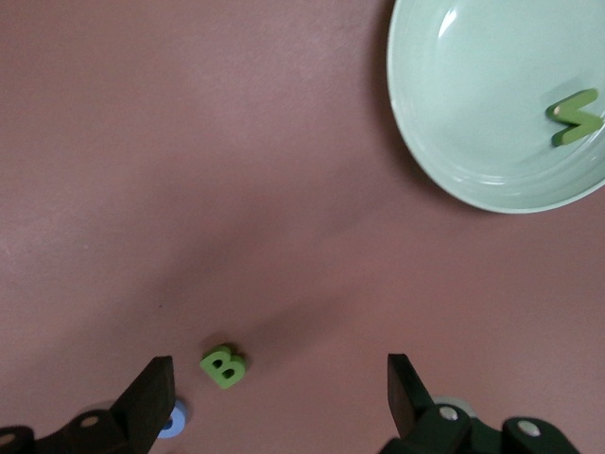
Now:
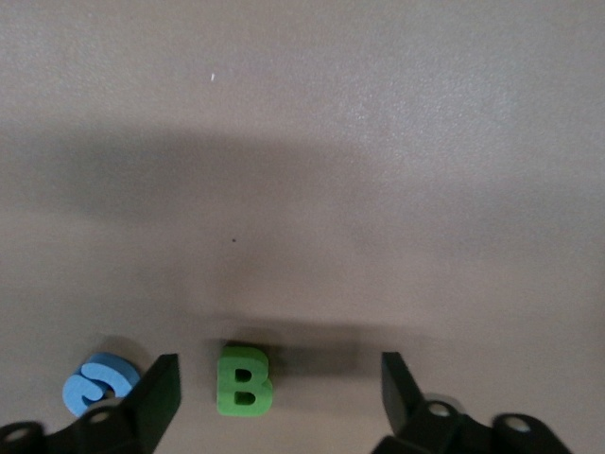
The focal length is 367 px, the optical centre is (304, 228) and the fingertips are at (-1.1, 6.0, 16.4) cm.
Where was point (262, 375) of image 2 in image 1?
[228, 359]
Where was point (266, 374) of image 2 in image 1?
[229, 355]
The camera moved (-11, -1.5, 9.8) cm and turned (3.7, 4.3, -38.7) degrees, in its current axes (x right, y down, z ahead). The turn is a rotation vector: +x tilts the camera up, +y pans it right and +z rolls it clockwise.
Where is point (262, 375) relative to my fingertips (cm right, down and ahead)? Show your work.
Same point in image 1: (228, 359)
Lens distortion: small
Without the rotation = (228, 359) rotated by (-3.7, -4.3, 38.7) degrees = (122, 298)
Shift in x = 122 − 262 = -140 px
Pixels from centre = 122 − 304 = -182 px
Depth = (focal length × move right − pixels from centre × move ahead) ÷ shift = (367 × (-11) − (-182) × 9.8) ÷ (-140) = (-4037 − (-1783.6)) ÷ (-140) = -2253.4 ÷ (-140) = 16.1 cm
Right of the camera = (x − centre x) × depth ÷ focal length = (262 − 304) × 16.1 ÷ 367 = -1.8 cm
Down from the camera = (y − centre y) × depth ÷ focal length = (375 − 228) × 16.1 ÷ 367 = 6.4 cm
Offset = (right, down, depth) − fingertips = (-1.8, 6.4, 16.1) − (-1.1, 6.0, 16.4) = (-0.7, 0.4, -0.3) cm
Between the fingers? yes
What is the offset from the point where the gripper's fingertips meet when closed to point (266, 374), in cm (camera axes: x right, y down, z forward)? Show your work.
Same point in image 1: (229, 355)
Lens distortion: small
Without the rotation = (229, 355) rotated by (-3.7, -4.3, 38.7) degrees = (126, 296)
Shift in x = 126 − 266 = -140 px
Pixels from centre = 126 − 304 = -178 px
Depth = (focal length × move right − pixels from centre × move ahead) ÷ shift = (367 × (-11) − (-178) × 9.8) ÷ (-140) = (-4037 − (-1744.4)) ÷ (-140) = -2292.6 ÷ (-140) = 16.4 cm
Right of the camera = (x − centre x) × depth ÷ focal length = (266 − 304) × 16.4 ÷ 367 = -1.7 cm
Down from the camera = (y − centre y) × depth ÷ focal length = (374 − 228) × 16.4 ÷ 367 = 6.5 cm
Offset = (right, down, depth) − fingertips = (-1.7, 6.5, 16.4) − (-1.1, 6.0, 16.4) = (-0.6, 0.5, 0.0) cm
Between the fingers? yes
